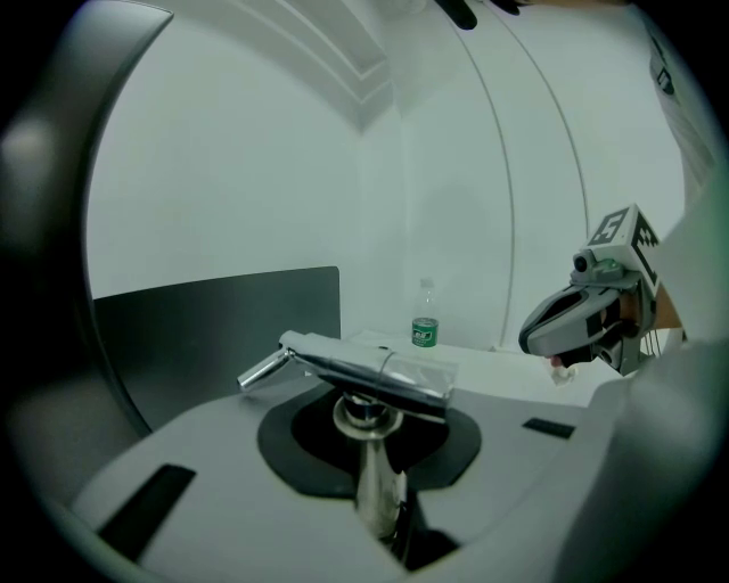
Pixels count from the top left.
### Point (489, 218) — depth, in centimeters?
49.6

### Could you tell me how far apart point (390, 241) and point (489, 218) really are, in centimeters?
37.1

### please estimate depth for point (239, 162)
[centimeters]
22.9

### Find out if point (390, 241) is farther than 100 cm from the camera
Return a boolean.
False

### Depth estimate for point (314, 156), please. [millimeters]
384

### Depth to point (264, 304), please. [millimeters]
271

